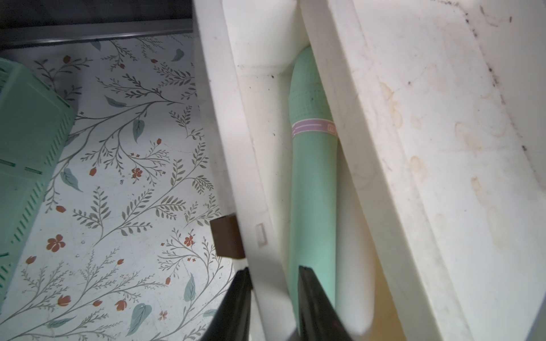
Looking at this photo, what's the depth of the spot at (120, 37)? Give it in centimeters. Just the number.
29.0
Distance from camera: which is greater, the spot at (111, 266) or the spot at (344, 40)?
spot at (111, 266)
please estimate depth for the spot at (159, 226)
Give it in centimeters. Just the number.
26.0
how far away is the spot at (407, 225) from the camera in this shot
Give it in centimeters. Just the number.
8.1
From the camera, how far is the spot at (231, 85)? Give it in centimeters. Just the number.
9.2
